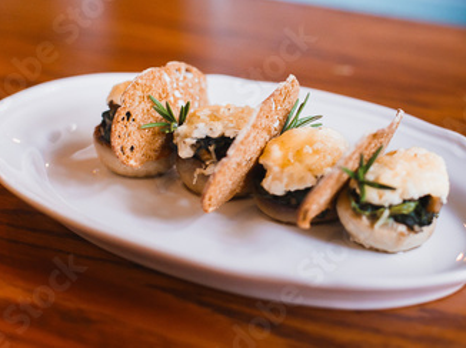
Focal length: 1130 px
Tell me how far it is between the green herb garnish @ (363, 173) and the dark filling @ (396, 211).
That's roughly 0.9 inches.

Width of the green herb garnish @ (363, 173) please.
I'd estimate 1.0 inches.

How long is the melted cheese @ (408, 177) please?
Roughly 1.8 inches.

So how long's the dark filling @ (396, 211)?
I'd guess 1.6 inches.

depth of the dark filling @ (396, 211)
About 20.9 inches.

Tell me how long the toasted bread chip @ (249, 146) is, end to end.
Somewhere around 3.2 inches.

